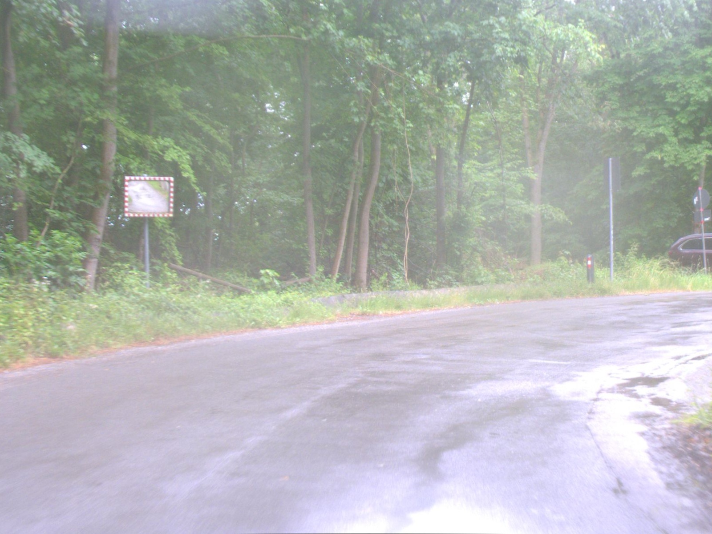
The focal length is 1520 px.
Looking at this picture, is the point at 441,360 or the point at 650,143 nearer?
the point at 441,360

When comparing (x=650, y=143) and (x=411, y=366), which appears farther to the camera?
(x=650, y=143)

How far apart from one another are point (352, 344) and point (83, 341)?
424 cm

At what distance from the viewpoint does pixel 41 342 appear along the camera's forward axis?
1815 centimetres

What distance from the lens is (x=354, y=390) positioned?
1550 cm

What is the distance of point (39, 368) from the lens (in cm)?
1649

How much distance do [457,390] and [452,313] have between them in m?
13.2

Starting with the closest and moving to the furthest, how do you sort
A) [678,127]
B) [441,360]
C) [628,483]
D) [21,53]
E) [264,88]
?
1. [628,483]
2. [441,360]
3. [21,53]
4. [264,88]
5. [678,127]

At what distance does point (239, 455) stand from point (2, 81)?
29.7 meters

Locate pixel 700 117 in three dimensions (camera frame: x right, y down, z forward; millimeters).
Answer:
(13655, -5885, 60377)

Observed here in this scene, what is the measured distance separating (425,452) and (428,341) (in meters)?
11.2

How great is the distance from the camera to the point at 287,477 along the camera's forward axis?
1005 centimetres

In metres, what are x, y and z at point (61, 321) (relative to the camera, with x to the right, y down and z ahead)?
(-3.67, 0.67, 19.03)

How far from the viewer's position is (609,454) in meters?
11.2

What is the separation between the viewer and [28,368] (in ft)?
53.9

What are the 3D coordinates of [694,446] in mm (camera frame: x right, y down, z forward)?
(2572, 1352, 11577)

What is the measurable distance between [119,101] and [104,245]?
332 cm

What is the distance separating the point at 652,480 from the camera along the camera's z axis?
10.1m

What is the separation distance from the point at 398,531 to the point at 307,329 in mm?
16518

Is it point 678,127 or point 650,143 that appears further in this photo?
point 650,143

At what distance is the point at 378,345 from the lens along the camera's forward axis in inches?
838

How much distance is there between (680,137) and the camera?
60398 millimetres

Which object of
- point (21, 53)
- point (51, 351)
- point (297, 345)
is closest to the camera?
point (51, 351)
